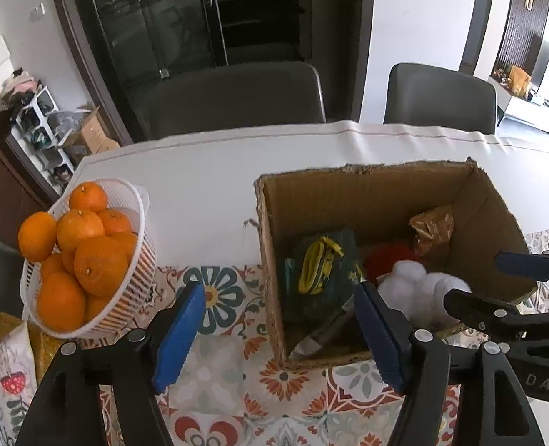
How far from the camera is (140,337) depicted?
7.5cm

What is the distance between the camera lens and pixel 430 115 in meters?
0.486

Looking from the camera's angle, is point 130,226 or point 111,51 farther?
point 111,51

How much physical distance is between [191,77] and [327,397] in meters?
0.570

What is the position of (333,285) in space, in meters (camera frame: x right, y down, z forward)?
(0.056, 0.060, 0.236)

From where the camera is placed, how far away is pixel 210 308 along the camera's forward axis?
11.75 inches

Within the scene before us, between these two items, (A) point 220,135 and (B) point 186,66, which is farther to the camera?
(B) point 186,66

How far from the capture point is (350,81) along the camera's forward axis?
1.229 metres

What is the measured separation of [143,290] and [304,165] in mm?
312

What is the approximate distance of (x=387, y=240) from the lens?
0.307 metres

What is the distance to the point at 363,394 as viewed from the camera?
8.90 inches

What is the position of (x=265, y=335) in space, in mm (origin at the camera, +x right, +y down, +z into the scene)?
(-11, 129, 276)

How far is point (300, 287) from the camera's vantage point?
238mm

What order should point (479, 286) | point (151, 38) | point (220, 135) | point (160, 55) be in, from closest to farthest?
1. point (479, 286)
2. point (220, 135)
3. point (151, 38)
4. point (160, 55)

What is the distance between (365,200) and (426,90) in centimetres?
44.8

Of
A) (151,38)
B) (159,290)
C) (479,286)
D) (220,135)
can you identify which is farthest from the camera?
(151,38)

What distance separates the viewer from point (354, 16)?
0.910 meters

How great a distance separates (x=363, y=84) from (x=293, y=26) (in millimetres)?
666

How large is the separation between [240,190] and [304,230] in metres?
0.164

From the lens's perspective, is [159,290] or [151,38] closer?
[159,290]

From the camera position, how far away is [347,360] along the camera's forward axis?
0.419 ft

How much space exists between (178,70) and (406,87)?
1.221 meters

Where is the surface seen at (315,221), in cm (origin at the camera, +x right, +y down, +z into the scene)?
(4.2, -0.1, 26.0)
